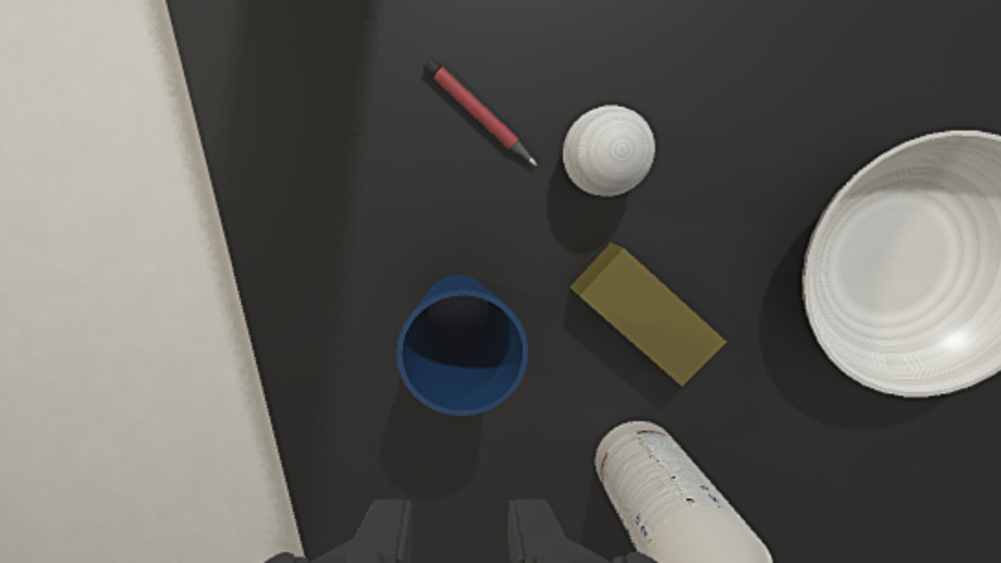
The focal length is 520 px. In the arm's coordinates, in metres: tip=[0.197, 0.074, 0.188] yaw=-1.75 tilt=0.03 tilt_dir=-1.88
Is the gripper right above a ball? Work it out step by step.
Ball: at (608, 151)
Going straight down, the gripper lands at: (449, 285)
Error right in the picture: about 0.094 m
Error up in the picture: about 0.091 m
Picture right, in the arm's axes = (cos(yaw), sin(yaw)) = (cos(-1.75), sin(-1.75)) = (-0.178, -0.984)
Picture up, in the arm's axes = (-sin(yaw), cos(yaw)) = (0.984, -0.178)
Move = error right * picture right + error up * picture up = 0.094 * (-0.178, -0.984) + 0.091 * (0.984, -0.178) = (0.073, -0.109) m
Target = tip + move = (0.197, 0.074) + (0.073, -0.109) = (0.270, -0.035) m
Length of the move = sqrt(0.073^2 + (-0.109)^2) = 0.131 m
Lined up (within 0.02 m)? 0.131 >= 0.02, so no
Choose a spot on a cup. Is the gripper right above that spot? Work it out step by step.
Cup: at (462, 348)
Going straight down, the gripper lands at: (449, 285)
Error right in the picture: about 0.009 m
Error up in the picture: about -0.042 m
Picture right, in the arm's axes = (cos(yaw), sin(yaw)) = (cos(-1.75), sin(-1.75)) = (-0.178, -0.984)
Picture up, in the arm's axes = (-sin(yaw), cos(yaw)) = (0.984, -0.178)
Move = error right * picture right + error up * picture up = 0.009 * (-0.178, -0.984) + (-0.042) * (0.984, -0.178) = (-0.043, -0.001) m
Target = tip + move = (0.197, 0.074) + (-0.043, -0.001) = (0.154, 0.073) m
Length of the move = sqrt((-0.043)^2 + (-0.001)^2) = 0.043 m
Lined up (within 0.02 m)? 0.043 >= 0.02, so no
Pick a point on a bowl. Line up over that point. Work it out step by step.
Bowl: at (930, 264)
Going straight down, the gripper lands at: (449, 285)
Error right in the picture: about 0.350 m
Error up in the picture: about 0.014 m
Picture right, in the arm's axes = (cos(yaw), sin(yaw)) = (cos(-1.75), sin(-1.75)) = (-0.178, -0.984)
Picture up, in the arm's axes = (-sin(yaw), cos(yaw)) = (0.984, -0.178)
Move = error right * picture right + error up * picture up = 0.350 * (-0.178, -0.984) + 0.014 * (0.984, -0.178) = (-0.049, -0.347) m
Target = tip + move = (0.197, 0.074) + (-0.049, -0.347) = (0.148, -0.273) m
Length of the move = sqrt((-0.049)^2 + (-0.347)^2) = 0.350 m
Lined up already (within 0.02 m)? 0.350 >= 0.02, so no
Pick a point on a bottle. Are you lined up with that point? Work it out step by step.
Bottle: at (692, 528)
Going straight down, the gripper lands at: (449, 285)
Error right in the picture: about 0.131 m
Error up in the picture: about -0.112 m
Picture right, in the arm's axes = (cos(yaw), sin(yaw)) = (cos(-1.75), sin(-1.75)) = (-0.178, -0.984)
Picture up, in the arm's axes = (-sin(yaw), cos(yaw)) = (0.984, -0.178)
Move = error right * picture right + error up * picture up = 0.131 * (-0.178, -0.984) + (-0.112) * (0.984, -0.178) = (-0.134, -0.109) m
Target = tip + move = (0.197, 0.074) + (-0.134, -0.109) = (0.063, -0.035) m
Length of the move = sqrt((-0.134)^2 + (-0.109)^2) = 0.173 m
Lined up (within 0.02 m)? 0.173 >= 0.02, so no
